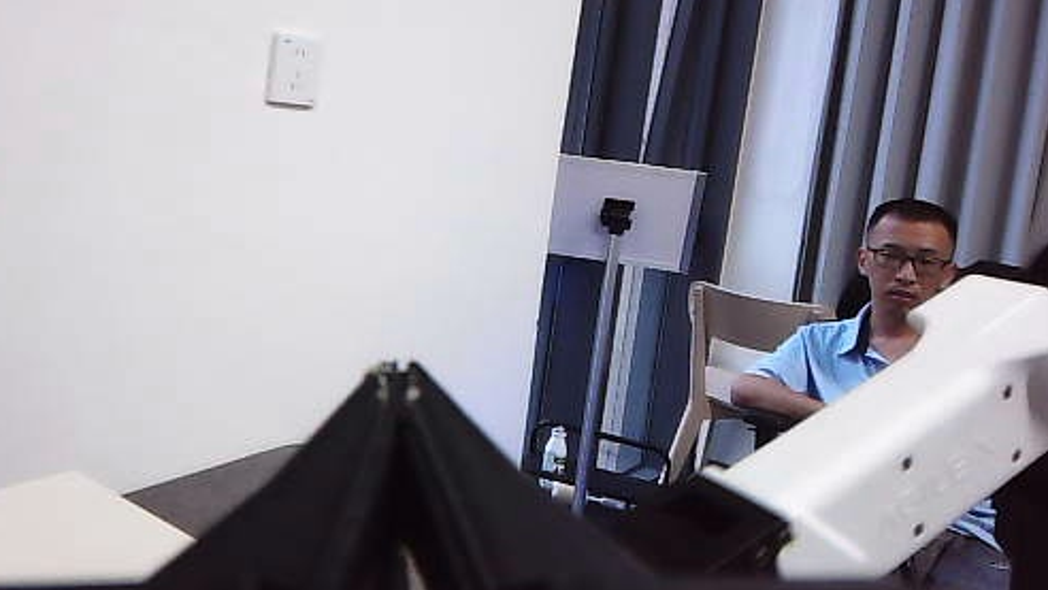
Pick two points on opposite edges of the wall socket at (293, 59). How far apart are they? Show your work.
Physical size: about 9.2 cm
Endpoints: (291, 105), (295, 33)
Size in the image = sqrt((295 - 291)^2 + (105 - 33)^2) = 72 px
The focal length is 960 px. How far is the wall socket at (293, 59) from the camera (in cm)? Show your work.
Depth = focal length * physical size / size in the image = 960 * 9.2 / 72 = 122.7 cm
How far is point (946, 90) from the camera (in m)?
3.289
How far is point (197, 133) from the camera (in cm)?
113.0
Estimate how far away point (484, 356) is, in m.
1.795
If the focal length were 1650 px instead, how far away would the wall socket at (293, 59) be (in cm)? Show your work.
Depth = focal length * physical size / size in the image = 1650 * 9.2 / 72 = 210.8 cm
